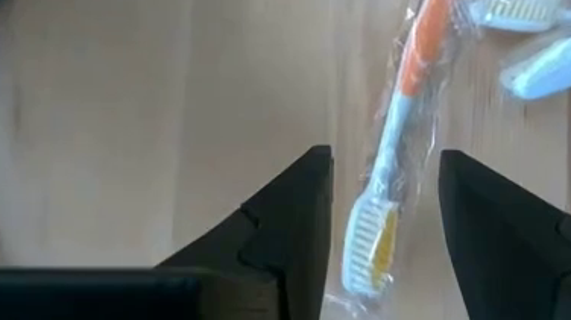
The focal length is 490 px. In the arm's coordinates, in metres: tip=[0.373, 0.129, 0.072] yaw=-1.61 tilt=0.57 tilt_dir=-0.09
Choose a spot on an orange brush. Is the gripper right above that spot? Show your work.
Orange brush: pixel (421, 58)
Where the gripper would land: (371, 188)
Offset right in the picture ~ 0.018 m
Offset up in the picture ~ 0.044 m
Picture right, in the arm's axes = (cos(yaw), sin(yaw)) = (cos(-1.61), sin(-1.61)) = (-0.039, -0.999)
Picture up, in the arm's axes = (-sin(yaw), cos(yaw)) = (0.999, -0.039)
Move = offset right * picture right + offset up * picture up = 0.018 * (-0.039, -0.999) + 0.044 * (0.999, -0.039) = (0.043, -0.020) m
New position = tip + move = (0.373, 0.129) + (0.043, -0.020) = (0.416, 0.109) m
Length of the move = sqrt(0.043**2 + (-0.020)**2) = 0.047 m
Lined up (within 0.02 m)? 0.047 >= 0.02, so no
